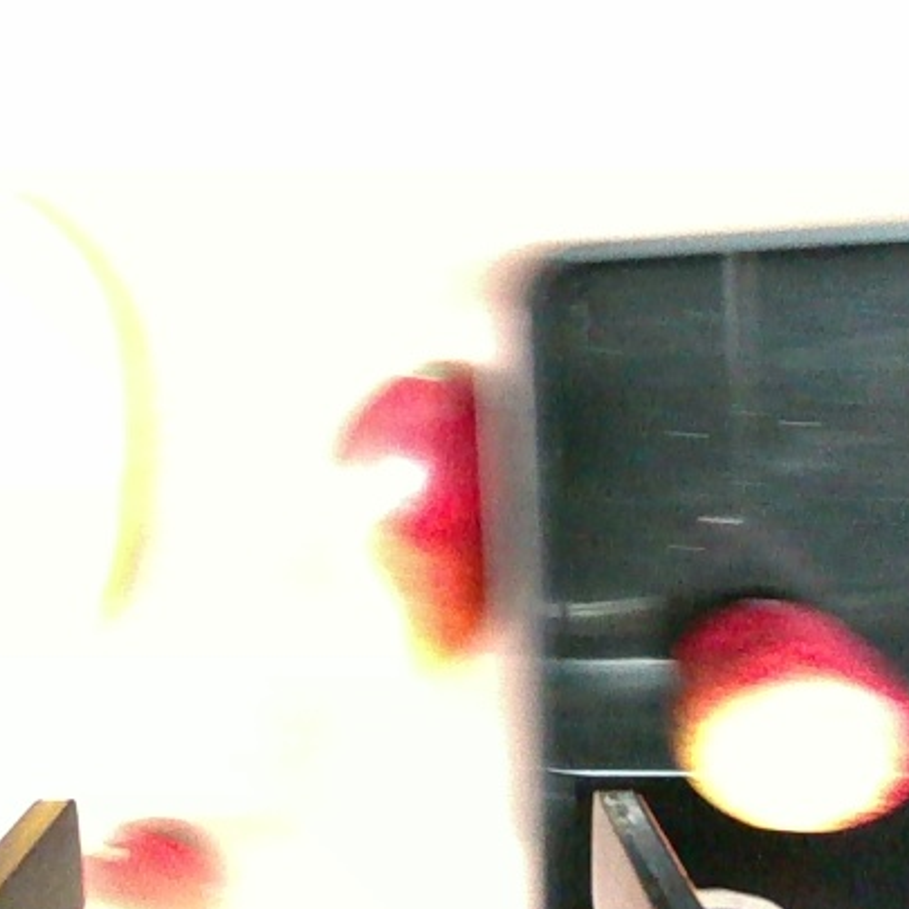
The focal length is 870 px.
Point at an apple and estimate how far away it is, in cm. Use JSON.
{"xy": [802, 732], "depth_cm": 27.2}
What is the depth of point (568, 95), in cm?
26.8
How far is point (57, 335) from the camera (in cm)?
31.6
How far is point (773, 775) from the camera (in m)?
0.28
